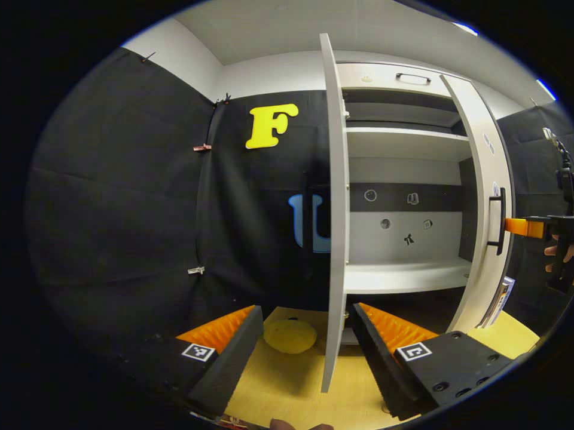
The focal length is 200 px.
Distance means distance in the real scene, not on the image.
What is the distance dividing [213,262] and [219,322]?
0.998 m

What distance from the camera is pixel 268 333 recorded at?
63.9 cm

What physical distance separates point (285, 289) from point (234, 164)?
2.794ft

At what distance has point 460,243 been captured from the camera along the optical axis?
547mm

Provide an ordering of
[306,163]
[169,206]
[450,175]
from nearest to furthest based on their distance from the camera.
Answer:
[450,175]
[169,206]
[306,163]

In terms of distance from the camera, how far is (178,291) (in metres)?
0.775

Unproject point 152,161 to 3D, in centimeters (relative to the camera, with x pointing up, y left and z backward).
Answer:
(27.0, 61.3, -67.0)

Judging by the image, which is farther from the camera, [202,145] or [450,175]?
[202,145]

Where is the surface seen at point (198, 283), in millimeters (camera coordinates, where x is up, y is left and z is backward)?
(-425, 501, -924)

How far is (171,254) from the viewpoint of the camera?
78.4 centimetres

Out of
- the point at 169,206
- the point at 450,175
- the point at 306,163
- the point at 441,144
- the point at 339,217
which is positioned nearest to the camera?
the point at 339,217

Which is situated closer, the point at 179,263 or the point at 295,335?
the point at 295,335

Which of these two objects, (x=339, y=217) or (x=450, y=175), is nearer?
(x=339, y=217)

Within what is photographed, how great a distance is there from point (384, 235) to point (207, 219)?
881mm

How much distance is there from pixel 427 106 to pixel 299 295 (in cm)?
119.1

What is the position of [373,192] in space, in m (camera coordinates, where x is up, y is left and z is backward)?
(0.102, -0.330, -0.677)

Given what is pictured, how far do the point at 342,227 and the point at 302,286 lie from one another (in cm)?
91.7

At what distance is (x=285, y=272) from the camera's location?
1.011m

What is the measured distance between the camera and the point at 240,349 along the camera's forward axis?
87mm

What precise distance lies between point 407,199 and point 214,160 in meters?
1.005

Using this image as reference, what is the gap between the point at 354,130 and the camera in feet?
1.465

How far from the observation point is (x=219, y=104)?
1.032 meters

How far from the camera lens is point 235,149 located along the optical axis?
1025mm
